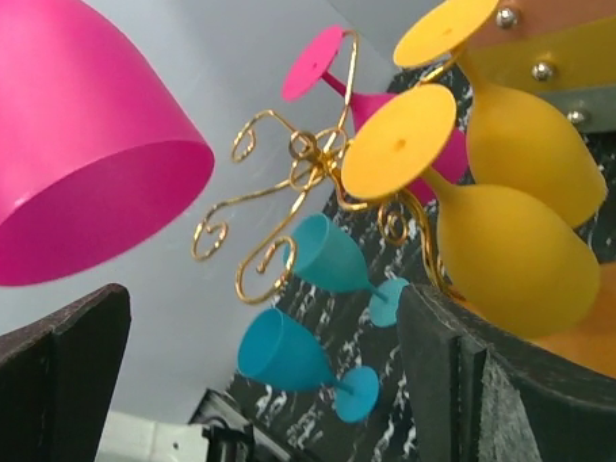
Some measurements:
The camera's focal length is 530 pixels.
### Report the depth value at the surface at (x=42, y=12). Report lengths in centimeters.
16.0 centimeters.

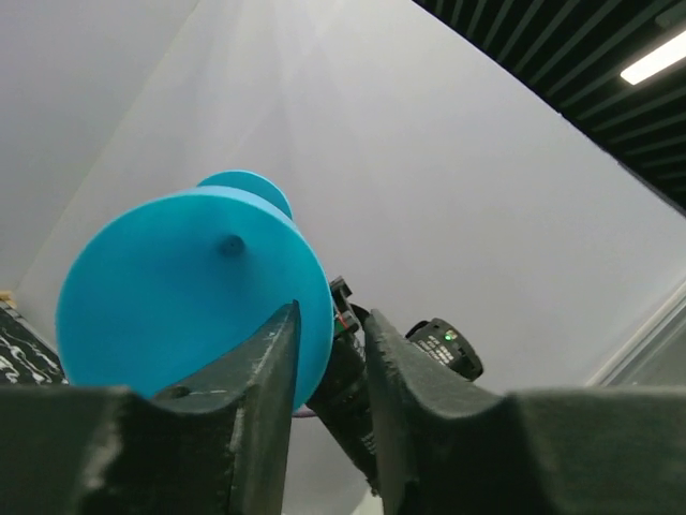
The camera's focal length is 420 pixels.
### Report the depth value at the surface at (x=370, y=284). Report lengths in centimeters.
78.0 centimeters.

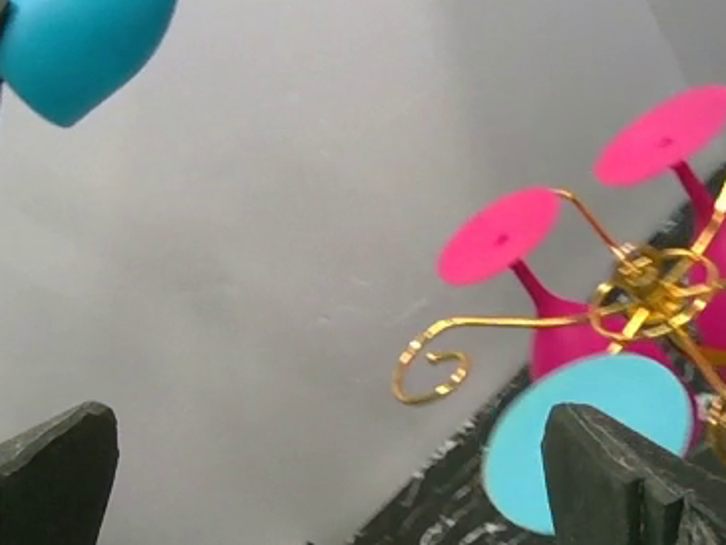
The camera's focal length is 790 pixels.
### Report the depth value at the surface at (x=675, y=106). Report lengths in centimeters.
41.0 centimeters.

